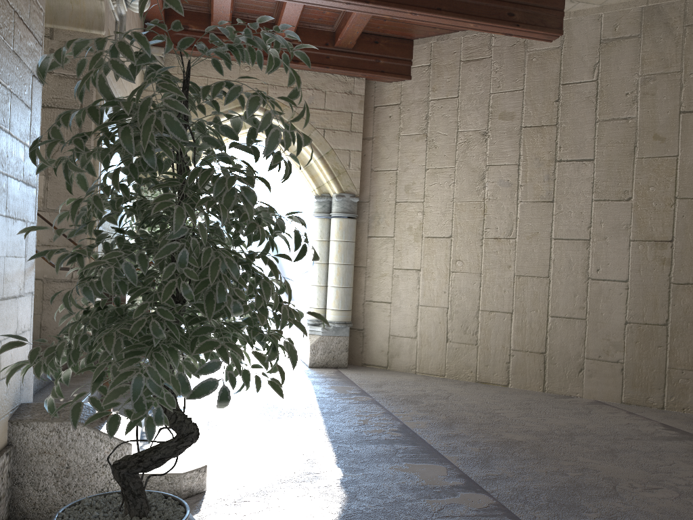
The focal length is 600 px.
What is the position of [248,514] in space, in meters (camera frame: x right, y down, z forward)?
(-0.38, 0.89, 2.35)

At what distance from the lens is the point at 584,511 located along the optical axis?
8.42 ft

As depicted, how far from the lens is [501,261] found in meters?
5.52

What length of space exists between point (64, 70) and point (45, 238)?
100 cm

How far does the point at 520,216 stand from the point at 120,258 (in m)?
4.59

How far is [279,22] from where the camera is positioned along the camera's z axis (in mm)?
5322

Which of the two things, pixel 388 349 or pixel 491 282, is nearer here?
pixel 491 282

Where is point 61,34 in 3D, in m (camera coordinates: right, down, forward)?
(-1.68, -1.49, 3.54)

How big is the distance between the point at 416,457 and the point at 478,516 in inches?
30.6

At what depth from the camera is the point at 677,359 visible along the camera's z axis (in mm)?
4774

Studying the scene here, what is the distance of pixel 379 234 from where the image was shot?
619 cm

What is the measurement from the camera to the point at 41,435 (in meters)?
2.13

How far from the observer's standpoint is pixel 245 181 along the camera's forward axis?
131cm

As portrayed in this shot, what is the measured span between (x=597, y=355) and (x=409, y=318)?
178 centimetres

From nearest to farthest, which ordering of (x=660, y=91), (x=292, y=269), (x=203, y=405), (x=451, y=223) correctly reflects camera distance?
(x=203, y=405) → (x=660, y=91) → (x=451, y=223) → (x=292, y=269)

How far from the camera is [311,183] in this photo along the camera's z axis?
20.2 feet

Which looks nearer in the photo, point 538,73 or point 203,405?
point 203,405

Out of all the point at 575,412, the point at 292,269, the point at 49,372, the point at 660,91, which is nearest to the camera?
the point at 49,372

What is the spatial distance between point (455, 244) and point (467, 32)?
6.62 ft

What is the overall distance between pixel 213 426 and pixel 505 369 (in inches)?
116

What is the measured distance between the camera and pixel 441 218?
5837 mm

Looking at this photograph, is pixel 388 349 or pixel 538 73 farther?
pixel 388 349

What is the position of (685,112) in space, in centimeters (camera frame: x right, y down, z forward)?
(269, -139, 476)
